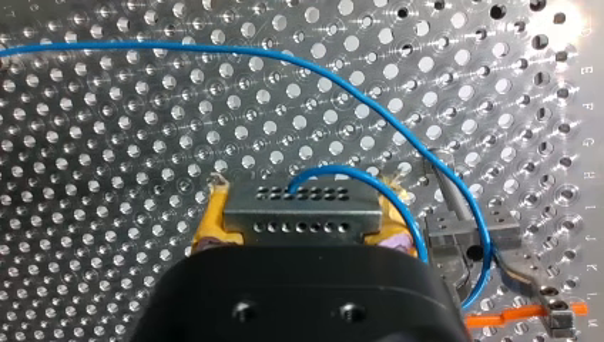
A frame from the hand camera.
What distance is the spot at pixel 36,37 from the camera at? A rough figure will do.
29 cm.

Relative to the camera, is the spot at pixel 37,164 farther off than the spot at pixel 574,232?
Yes.

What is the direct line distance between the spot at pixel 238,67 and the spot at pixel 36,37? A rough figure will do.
14 cm.

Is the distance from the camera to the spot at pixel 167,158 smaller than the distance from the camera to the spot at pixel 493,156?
No.

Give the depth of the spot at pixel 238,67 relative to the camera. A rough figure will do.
27 cm.

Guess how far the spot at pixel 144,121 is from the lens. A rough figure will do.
29 cm.

